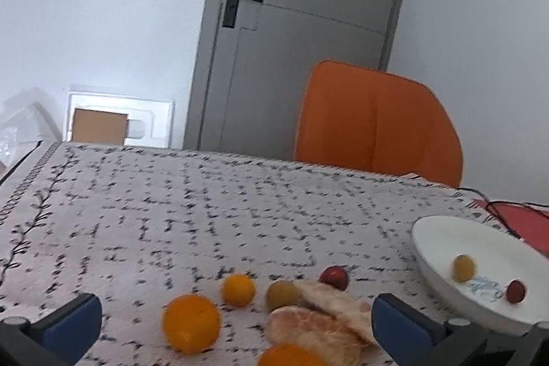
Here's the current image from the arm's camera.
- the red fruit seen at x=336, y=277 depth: 32.9 cm
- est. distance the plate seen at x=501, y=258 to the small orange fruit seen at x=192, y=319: 38.3 cm
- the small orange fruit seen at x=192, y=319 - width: 3.6 cm
